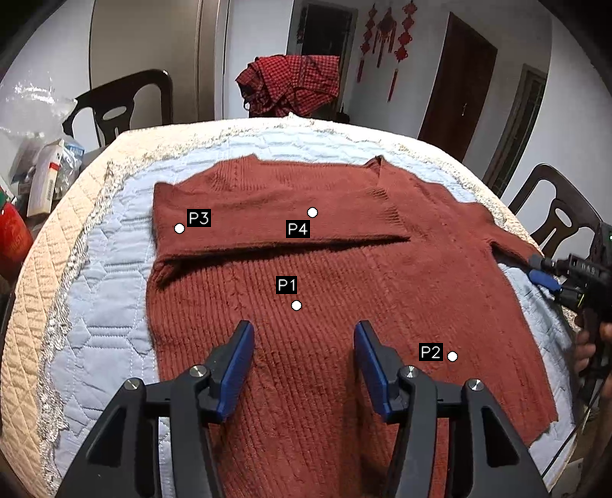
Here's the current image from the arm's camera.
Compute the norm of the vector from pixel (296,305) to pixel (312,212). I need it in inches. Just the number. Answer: 3.6
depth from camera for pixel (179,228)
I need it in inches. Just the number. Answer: 6.4
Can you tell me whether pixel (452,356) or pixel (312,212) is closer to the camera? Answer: pixel (452,356)
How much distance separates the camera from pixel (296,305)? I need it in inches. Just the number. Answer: 5.6
